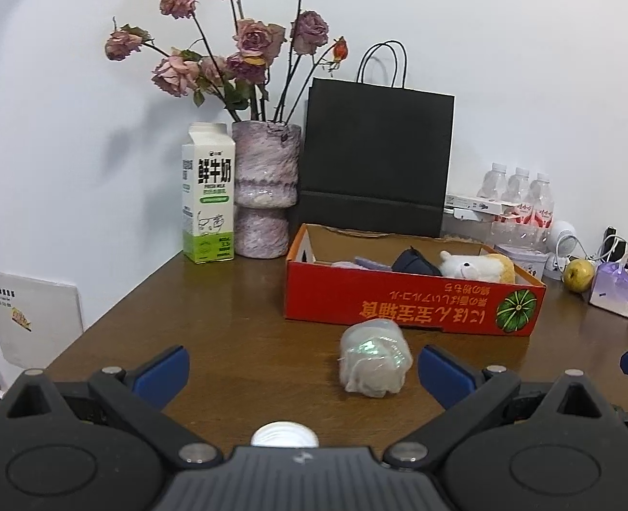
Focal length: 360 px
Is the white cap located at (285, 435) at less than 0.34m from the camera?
yes

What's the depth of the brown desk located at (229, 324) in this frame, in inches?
Roughly 15.6in.

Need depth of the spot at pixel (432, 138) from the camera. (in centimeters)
That's 58.1cm.

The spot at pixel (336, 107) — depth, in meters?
0.582m.

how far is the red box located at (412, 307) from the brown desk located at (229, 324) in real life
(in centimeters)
Close to 21.2cm.

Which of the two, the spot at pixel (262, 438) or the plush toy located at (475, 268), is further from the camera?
Looks like the plush toy located at (475, 268).

